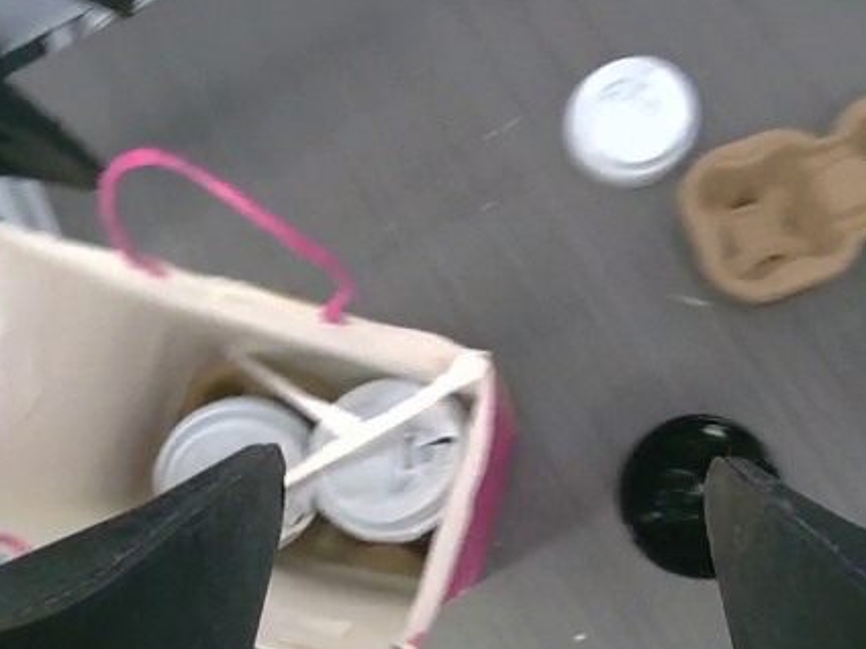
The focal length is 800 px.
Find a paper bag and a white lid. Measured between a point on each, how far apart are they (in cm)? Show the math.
Paper bag: at (45, 398), depth ≈ 35.5 cm
White lid: at (632, 113), depth ≈ 55.9 cm
Gap in the image plane ≈ 35.3 cm
Depth gap = 55.9 - 35.5 = 20.4 cm
Total distance = sqrt(gap in the image plane^2 + depth gap^2) = sqrt(35.3^2 + 20.4^2) = 40.8 cm
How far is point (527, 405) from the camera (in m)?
0.550
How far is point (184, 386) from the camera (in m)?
0.477
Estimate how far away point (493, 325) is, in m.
0.563
